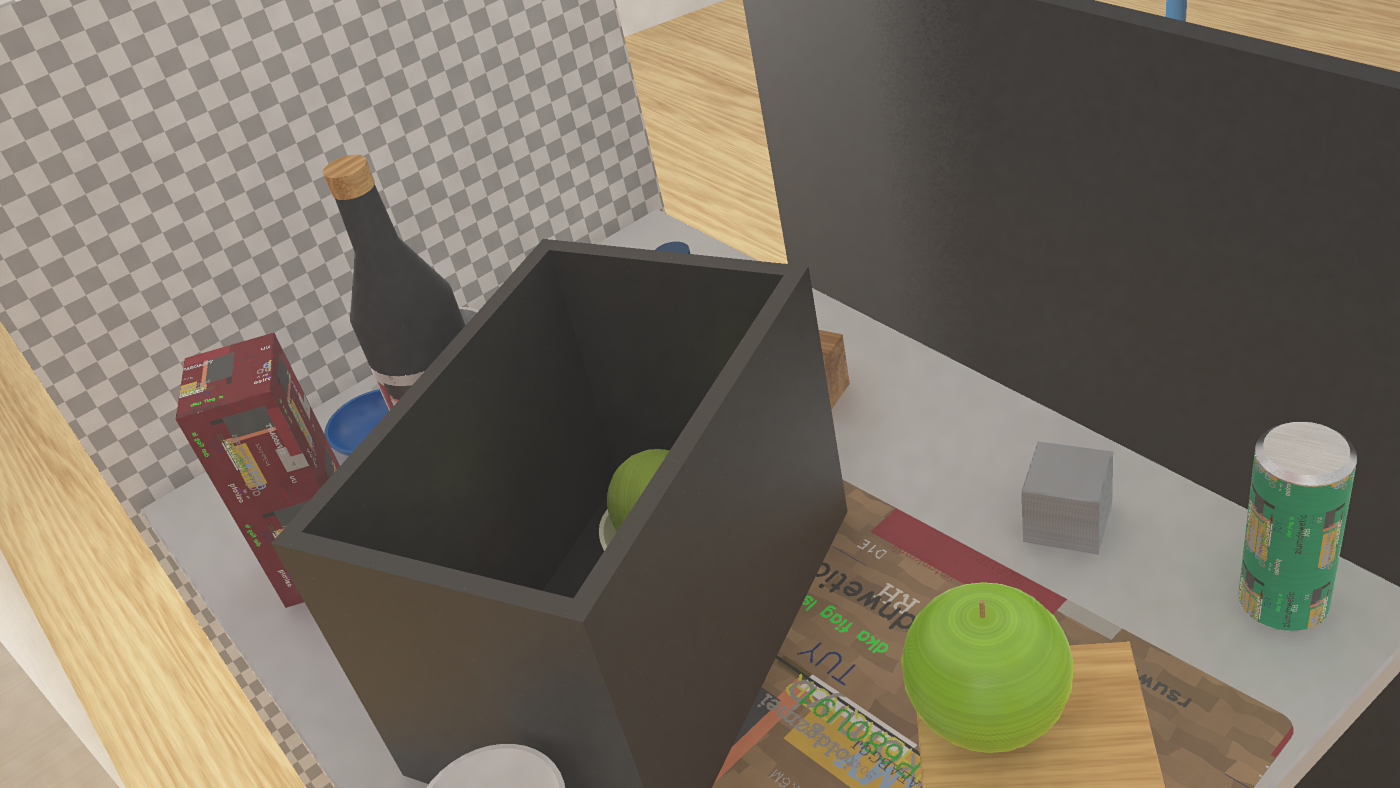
[INFO] depth to the spot at <152, 322>: 105.2 cm
[INFO] the can near <1295, 524> camera distance: 73.8 cm
[INFO] distance from the cube near <1067, 497> to the can near <1295, 524>: 15.0 cm
[INFO] the spot at <1108, 133> depth estimate: 102.2 cm
[INFO] viewer distance to the cube near <1067, 497>: 85.1 cm
[INFO] viewer distance to the box near <255, 442>: 88.5 cm
[INFO] the spot at <457, 85> range from camera: 113.9 cm
[INFO] depth at the spot at <1288, 446>: 73.6 cm
